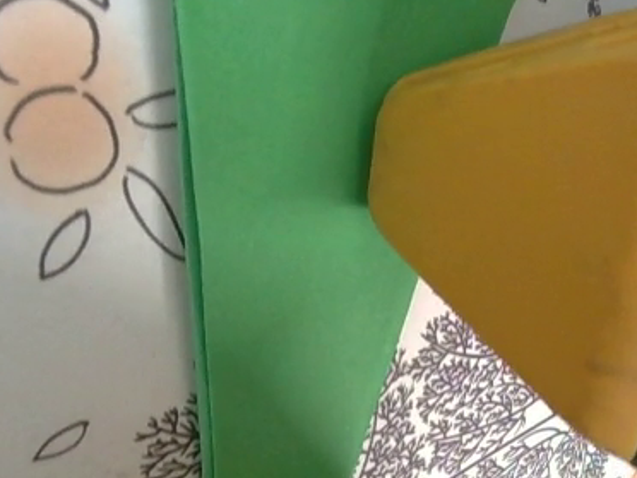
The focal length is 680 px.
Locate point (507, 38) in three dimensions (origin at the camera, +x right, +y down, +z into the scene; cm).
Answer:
(2.5, -2.6, 9.1)

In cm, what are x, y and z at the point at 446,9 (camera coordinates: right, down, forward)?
(1.5, -2.7, 8.3)

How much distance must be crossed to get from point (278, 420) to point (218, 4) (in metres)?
0.046

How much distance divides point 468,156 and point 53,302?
4.0 centimetres

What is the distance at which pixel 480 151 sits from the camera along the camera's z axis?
0.201 feet

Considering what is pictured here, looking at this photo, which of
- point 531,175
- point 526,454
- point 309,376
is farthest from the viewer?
point 526,454

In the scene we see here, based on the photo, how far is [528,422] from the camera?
4.66 inches

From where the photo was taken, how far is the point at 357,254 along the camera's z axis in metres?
0.081

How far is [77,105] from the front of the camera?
59 mm

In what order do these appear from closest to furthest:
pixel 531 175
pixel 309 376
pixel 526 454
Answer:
1. pixel 531 175
2. pixel 309 376
3. pixel 526 454

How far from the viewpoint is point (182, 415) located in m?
0.073

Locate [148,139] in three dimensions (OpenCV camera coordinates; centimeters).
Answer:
(-1.6, -0.9, 6.4)

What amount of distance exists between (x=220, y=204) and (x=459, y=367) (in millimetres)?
51

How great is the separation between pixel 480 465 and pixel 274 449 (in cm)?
4.8

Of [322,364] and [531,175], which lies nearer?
[531,175]

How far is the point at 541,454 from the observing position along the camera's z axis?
0.409ft

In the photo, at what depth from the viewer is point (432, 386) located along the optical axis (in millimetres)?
99

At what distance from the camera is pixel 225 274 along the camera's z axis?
0.233 feet

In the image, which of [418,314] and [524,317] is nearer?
[524,317]

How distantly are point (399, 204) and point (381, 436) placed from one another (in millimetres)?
38

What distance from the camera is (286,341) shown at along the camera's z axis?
0.078 meters
